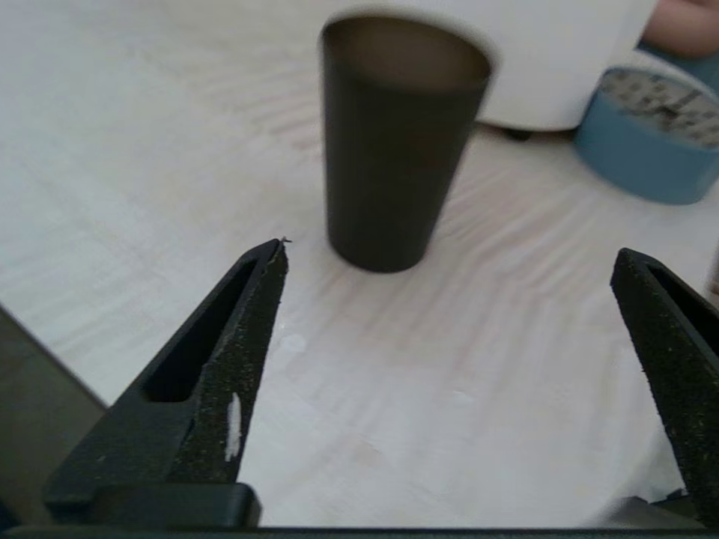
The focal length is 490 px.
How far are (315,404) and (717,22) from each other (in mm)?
1243

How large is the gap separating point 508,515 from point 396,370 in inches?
3.19

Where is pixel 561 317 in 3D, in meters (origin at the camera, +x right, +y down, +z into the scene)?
(0.118, 0.028, 0.277)

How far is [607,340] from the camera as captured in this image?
0.266 metres

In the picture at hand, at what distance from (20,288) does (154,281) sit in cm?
5.9

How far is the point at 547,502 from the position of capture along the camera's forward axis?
0.200 m

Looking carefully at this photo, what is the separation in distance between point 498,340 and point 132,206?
0.228 m

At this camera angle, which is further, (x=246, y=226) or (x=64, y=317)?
(x=246, y=226)

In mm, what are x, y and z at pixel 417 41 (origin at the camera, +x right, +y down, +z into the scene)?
(29, -112, 239)

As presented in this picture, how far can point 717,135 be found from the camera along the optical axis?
354 mm

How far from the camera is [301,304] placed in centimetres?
26.6

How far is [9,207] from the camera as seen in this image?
294 millimetres

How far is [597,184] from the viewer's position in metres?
0.379

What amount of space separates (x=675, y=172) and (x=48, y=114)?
448mm

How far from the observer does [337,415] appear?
221 millimetres

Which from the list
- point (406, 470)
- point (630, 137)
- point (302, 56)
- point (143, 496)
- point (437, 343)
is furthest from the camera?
point (302, 56)

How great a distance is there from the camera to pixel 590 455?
0.216 m

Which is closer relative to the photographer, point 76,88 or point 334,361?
point 334,361

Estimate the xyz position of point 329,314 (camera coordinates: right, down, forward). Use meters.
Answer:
(-0.015, 0.024, 0.263)

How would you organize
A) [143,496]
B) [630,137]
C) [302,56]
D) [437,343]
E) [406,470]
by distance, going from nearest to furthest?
[143,496], [406,470], [437,343], [630,137], [302,56]

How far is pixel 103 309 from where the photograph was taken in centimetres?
25.1

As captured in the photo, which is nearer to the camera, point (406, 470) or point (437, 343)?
point (406, 470)

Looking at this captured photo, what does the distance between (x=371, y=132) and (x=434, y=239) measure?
0.117m
